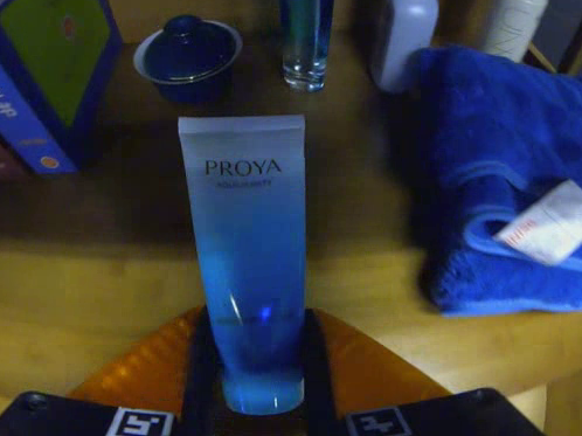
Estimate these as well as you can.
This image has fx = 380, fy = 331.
How wide should I open the fingers to get around the translucent blue tube near (244, 150)? I need it in inches.

1.2 in wide.

Tell me the distance from the viewpoint to the translucent blue tube near (244, 150). I need it in inches.

3.8 in.

